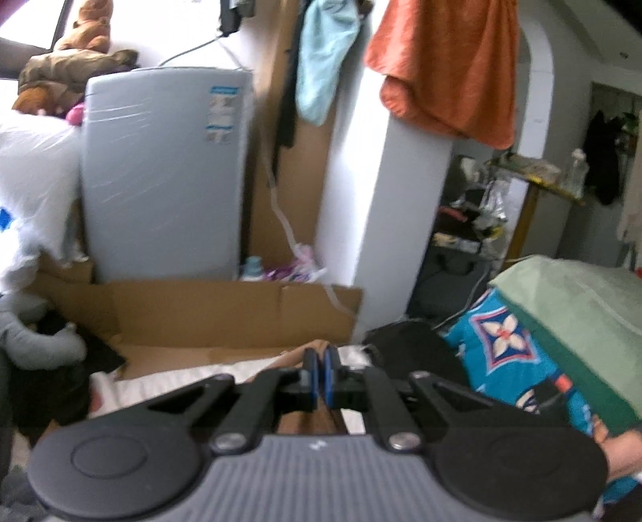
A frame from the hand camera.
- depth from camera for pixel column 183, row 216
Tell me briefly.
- Maybe 68.2 cm.
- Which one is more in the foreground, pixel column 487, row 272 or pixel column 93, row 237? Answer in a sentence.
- Pixel column 93, row 237 is in front.
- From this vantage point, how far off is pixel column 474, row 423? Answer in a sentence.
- The camera is 6.0 cm from pixel column 474, row 423.
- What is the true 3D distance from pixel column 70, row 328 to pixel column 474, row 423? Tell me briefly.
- About 88.6 cm apart.
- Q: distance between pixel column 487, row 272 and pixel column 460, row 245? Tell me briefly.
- About 16.6 cm apart.
